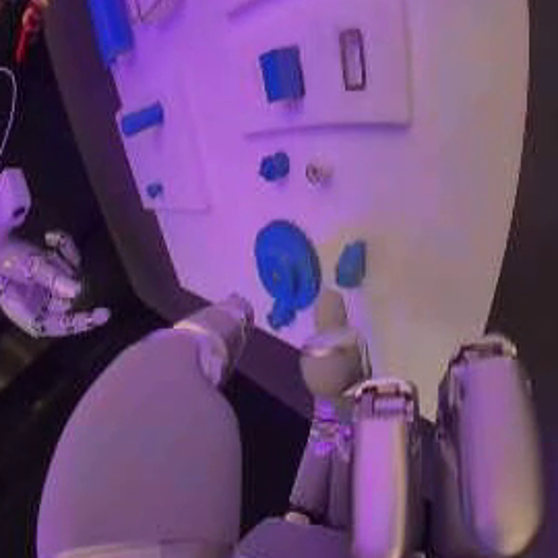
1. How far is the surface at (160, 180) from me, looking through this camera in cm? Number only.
29.2
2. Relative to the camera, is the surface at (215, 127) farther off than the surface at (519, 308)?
yes
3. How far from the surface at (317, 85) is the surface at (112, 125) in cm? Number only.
33.2
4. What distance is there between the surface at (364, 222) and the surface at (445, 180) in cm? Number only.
5.3
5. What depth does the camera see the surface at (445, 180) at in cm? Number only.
12.3
